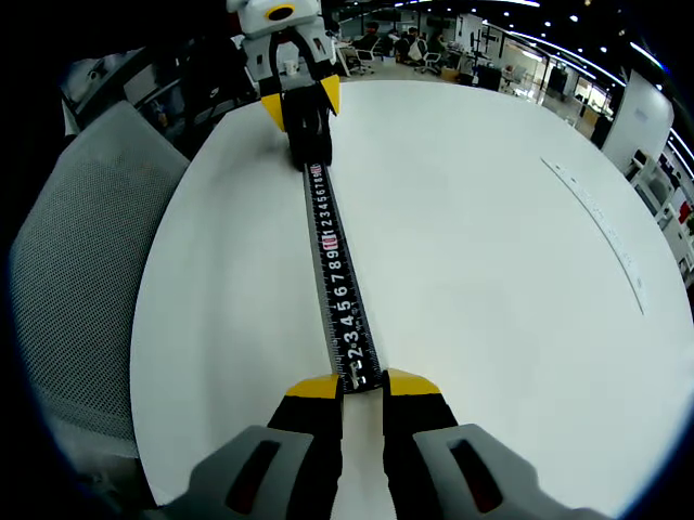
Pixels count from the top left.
farther from lens, pixel (267, 284) or pixel (461, 215):
pixel (461, 215)
depth reading for pixel (220, 194):
227 mm
pixel (549, 283) z distance from camera:
148 mm
camera-to-pixel (191, 321) distance:
146 mm
excess range of pixel (389, 134) relative to pixel (171, 313):
125 mm
